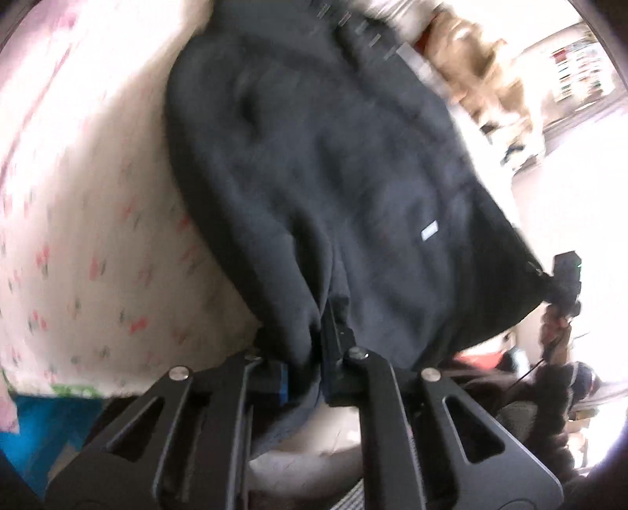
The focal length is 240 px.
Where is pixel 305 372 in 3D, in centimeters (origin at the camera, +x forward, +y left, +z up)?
(9.1, 0.0, -5.0)

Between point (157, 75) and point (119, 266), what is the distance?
18.6cm

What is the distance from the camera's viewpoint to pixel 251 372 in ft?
0.24

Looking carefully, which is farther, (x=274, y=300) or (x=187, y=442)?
(x=274, y=300)

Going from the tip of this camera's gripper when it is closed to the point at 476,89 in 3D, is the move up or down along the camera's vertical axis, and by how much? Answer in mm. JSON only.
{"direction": "up", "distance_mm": 607}

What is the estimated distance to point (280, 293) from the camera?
0.10 metres

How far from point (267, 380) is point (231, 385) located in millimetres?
13

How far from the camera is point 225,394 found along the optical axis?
58 millimetres

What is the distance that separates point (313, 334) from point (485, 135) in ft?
3.31

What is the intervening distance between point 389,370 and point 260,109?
0.19m

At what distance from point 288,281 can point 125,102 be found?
0.694 feet

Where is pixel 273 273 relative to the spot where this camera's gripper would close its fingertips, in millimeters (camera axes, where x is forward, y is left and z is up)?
(-27, 14, 25)

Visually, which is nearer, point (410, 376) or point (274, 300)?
point (410, 376)

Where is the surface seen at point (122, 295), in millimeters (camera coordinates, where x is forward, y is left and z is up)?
(119, 117, -28)

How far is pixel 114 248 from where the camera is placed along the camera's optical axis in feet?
0.40

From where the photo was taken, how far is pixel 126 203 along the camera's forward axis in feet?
0.43

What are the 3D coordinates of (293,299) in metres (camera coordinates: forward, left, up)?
(0.100, 0.005, -0.020)

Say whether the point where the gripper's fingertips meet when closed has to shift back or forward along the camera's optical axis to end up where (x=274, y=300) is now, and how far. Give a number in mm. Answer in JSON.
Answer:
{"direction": "back", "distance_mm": 32}

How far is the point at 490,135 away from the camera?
0.66 meters

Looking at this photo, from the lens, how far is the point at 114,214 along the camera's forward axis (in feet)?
0.41

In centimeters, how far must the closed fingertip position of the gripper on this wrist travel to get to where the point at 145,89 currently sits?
23.7

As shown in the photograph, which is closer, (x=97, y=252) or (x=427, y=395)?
(x=427, y=395)

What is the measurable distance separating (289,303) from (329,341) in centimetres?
2.3

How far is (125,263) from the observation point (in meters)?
0.12

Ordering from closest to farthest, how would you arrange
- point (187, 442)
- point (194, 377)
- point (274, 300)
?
1. point (187, 442)
2. point (194, 377)
3. point (274, 300)

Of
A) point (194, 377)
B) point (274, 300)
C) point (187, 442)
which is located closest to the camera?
point (187, 442)

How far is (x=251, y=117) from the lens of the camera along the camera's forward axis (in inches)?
6.39
